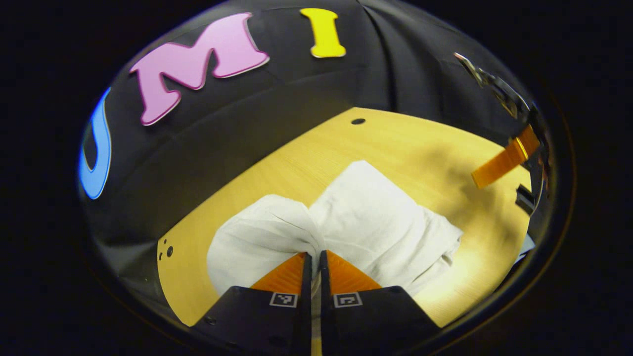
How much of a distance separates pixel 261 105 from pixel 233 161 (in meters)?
0.20

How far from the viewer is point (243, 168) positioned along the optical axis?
0.47 metres

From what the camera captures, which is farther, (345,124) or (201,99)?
(345,124)

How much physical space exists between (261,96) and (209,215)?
1.305 feet

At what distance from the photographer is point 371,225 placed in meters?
0.20

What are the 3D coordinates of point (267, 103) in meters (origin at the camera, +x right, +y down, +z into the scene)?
(-0.132, -0.235, 0.365)

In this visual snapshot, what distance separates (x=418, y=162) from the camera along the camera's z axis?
0.28m

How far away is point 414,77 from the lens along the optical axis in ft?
1.23

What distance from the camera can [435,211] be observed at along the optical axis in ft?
0.62

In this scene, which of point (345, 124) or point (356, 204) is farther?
point (345, 124)

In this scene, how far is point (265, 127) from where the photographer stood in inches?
16.53

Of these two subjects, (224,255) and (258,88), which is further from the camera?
(258,88)

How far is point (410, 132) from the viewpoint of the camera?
0.37m

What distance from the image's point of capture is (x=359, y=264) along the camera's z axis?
0.16 metres

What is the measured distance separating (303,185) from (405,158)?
0.23 m

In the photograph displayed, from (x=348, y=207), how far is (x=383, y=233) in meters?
0.07

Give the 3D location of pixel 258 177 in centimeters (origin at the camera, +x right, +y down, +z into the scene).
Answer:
(-16.4, -0.8, 42.7)
